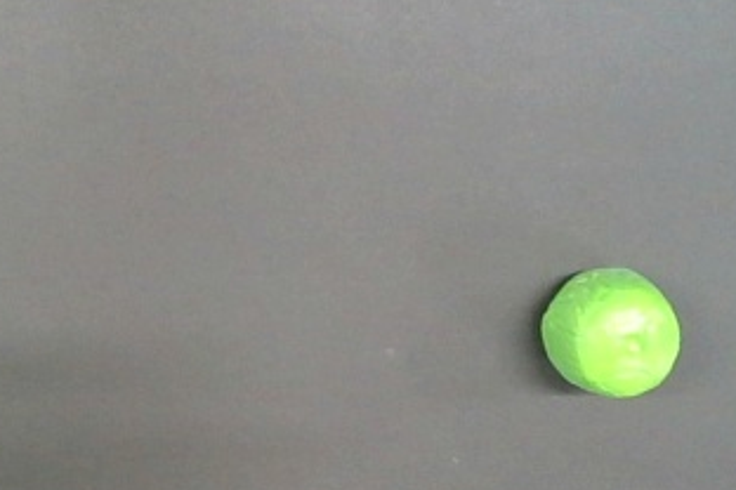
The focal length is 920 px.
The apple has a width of 77 mm.
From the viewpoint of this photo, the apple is 510 mm away.
